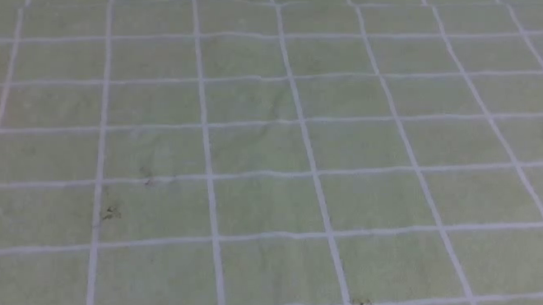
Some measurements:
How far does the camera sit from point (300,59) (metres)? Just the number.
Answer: 0.418
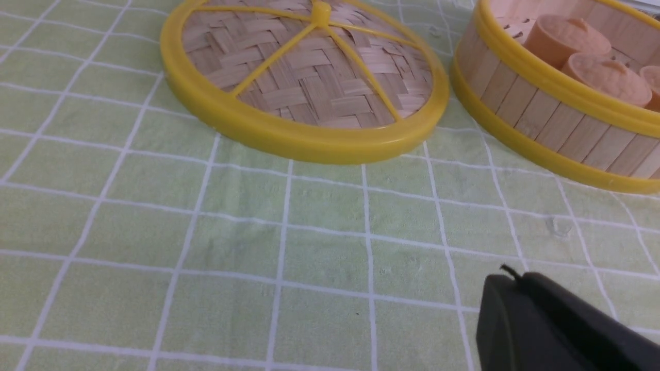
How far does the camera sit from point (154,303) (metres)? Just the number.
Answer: 0.208
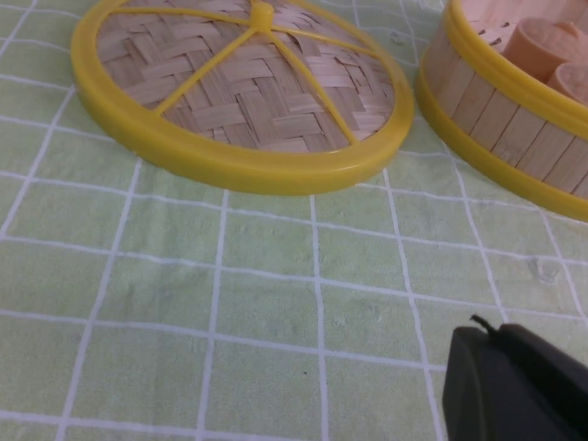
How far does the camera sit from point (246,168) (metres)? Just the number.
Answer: 0.282
